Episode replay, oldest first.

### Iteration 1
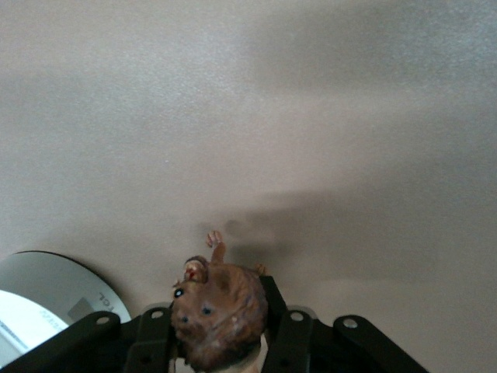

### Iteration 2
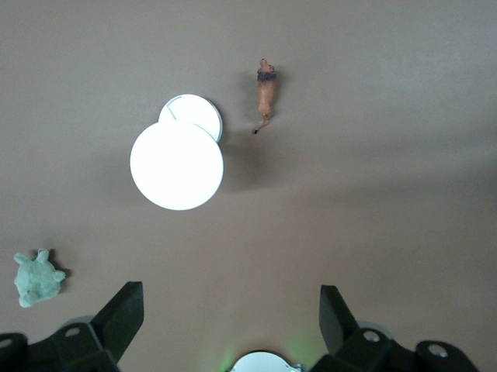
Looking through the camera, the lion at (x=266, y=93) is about 53 centimeters away.
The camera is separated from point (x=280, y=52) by 56 centimeters.
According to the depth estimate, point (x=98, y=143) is 61 centimeters from the camera.
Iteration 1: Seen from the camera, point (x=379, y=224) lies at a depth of 15 centimeters.
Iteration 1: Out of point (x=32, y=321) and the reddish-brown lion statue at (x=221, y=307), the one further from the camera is point (x=32, y=321).
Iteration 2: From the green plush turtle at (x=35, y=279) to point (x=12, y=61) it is 45 centimeters.
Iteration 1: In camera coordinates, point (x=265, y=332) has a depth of 12 centimeters.
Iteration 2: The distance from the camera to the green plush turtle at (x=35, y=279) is 64 centimeters.
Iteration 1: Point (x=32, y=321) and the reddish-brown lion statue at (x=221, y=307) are 14 centimeters apart.
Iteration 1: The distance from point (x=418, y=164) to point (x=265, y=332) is 10 centimeters.
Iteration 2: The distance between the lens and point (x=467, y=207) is 61 centimeters.
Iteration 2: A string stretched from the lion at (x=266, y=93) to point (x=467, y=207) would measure 47 centimeters.
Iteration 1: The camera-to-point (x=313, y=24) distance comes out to 13 centimeters.
